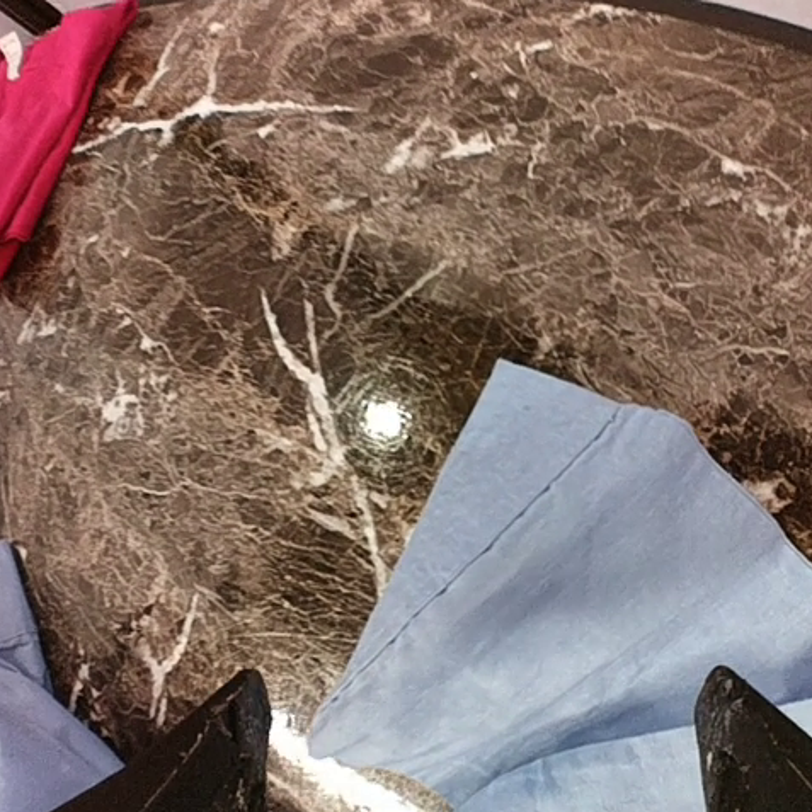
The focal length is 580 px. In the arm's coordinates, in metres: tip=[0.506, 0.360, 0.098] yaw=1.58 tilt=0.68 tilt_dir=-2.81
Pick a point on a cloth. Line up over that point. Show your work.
Cloth: pixel (586, 566)
Spot straight below the gripper: (547, 630)
Offset right in the picture ≈ 0.012 m
Offset up in the picture ≈ 0.020 m
Picture right, in the arm's axes = (cos(yaw), sin(yaw)) = (cos(1.58), sin(1.58)) = (-0.009, 1.000)
Picture up, in the arm's axes = (-sin(yaw), cos(yaw)) = (-1.000, -0.009)
Move = offset right * picture right + offset up * picture up = 0.012 * (-0.009, 1.000) + 0.020 * (-1.000, -0.009) = (-0.020, 0.012) m
New position = tip + move = (0.506, 0.360) + (-0.020, 0.012) = (0.486, 0.372) m
Length of the move = sqrt((-0.020)^2 + 0.012^2) = 0.023 m
Lined up to begin with (within 0.02 m)? 0.023 >= 0.02, so no
